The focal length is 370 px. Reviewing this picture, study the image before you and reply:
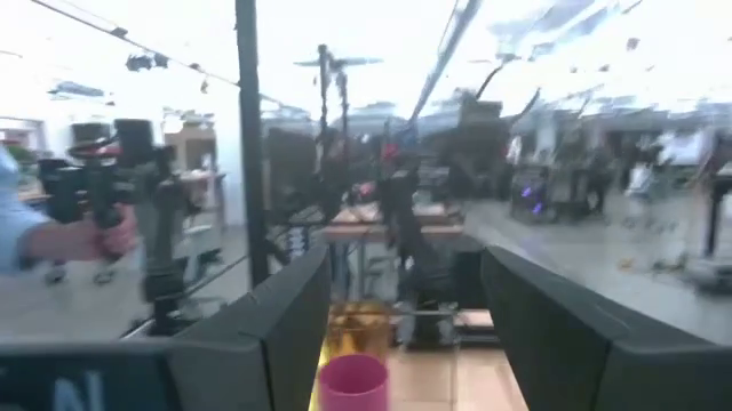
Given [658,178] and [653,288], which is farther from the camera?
[658,178]

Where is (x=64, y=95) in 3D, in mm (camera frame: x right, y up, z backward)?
(-3466, 1276, -4259)

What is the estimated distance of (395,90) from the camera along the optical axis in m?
4.607

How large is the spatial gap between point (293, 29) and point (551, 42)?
3314 millimetres

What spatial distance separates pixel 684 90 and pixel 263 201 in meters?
5.995

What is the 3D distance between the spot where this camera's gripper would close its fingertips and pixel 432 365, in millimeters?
684

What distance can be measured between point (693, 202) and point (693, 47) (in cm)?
194.5

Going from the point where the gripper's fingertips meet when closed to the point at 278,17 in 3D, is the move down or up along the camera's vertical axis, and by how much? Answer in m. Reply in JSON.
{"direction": "up", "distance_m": 2.154}

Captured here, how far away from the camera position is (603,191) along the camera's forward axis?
532.8 centimetres

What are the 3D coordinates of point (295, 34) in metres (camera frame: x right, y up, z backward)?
(-0.790, 1.973, -4.276)

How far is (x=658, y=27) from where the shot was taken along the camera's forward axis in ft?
15.079

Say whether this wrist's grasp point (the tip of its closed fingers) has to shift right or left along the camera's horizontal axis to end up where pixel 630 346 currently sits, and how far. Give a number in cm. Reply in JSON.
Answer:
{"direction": "right", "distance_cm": 3.1}

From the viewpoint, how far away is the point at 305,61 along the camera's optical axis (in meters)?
4.352

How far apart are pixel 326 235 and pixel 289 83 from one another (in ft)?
9.229

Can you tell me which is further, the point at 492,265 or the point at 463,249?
the point at 463,249

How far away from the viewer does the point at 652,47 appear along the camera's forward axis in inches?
183.95

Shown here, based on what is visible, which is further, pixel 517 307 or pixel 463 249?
pixel 463 249

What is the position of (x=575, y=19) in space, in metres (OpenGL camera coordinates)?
(2.735, 2.398, -4.752)

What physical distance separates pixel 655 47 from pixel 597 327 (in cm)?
621.6

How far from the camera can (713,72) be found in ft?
15.014

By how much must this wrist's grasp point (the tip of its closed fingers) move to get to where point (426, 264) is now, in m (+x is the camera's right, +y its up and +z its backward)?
(0.120, -0.106, -0.678)

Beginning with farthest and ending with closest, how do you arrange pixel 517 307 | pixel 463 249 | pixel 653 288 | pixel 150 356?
pixel 653 288 → pixel 463 249 → pixel 517 307 → pixel 150 356

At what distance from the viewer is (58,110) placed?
4.278 m

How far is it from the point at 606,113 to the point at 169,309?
5876 millimetres

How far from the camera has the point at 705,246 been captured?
168.82 inches

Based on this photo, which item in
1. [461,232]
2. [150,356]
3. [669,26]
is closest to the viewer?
[150,356]

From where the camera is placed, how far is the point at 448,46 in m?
4.393
